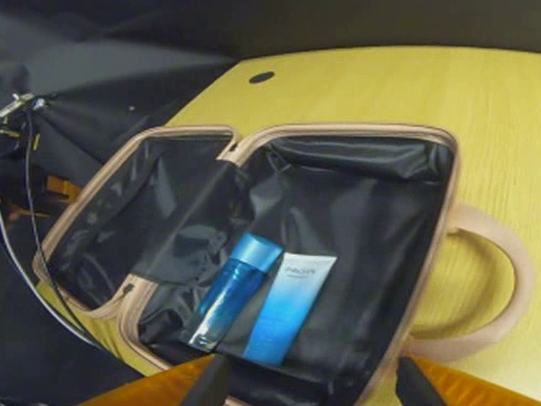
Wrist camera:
- Which of these two is further from the camera: the point at 115,144, the point at 229,204?
- the point at 115,144
- Any idea how far the point at 80,158 is from the point at 432,392? No need to be exact.
- 81 centimeters
- Work out how far the point at 245,255 is from the camera's viewpoint. No need to be exact.
- 30 centimeters
- How far away does the point at 286,221 sit from the point where this was shot? No need to be exact.
- 34 centimeters
- Seen from the camera, which is farther off, the point at 432,392 or the point at 80,158?
- the point at 80,158
